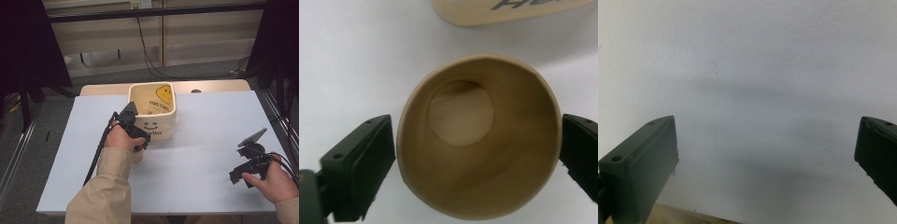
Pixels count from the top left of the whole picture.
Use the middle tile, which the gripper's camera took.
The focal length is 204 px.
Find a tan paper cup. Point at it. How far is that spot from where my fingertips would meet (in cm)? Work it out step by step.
Where the fingertips would meet: pixel (473, 125), depth ≈ 11.4 cm
Tan paper cup: pixel (478, 135), depth ≈ 16.4 cm
Forward = object depth − fingertip depth = 16.4 − 11.4 = 5.0 cm
Right of the fingertips ≈ 0.8 cm
Down from the fingertips ≈ 1.2 cm
Straight-line distance = √(forward² + right² + down²) = √(5.0² + 0.8² + 1.2²) = 5.2 cm
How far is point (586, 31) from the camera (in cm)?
16.5
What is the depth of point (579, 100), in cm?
17.6
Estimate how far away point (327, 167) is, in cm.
5.8
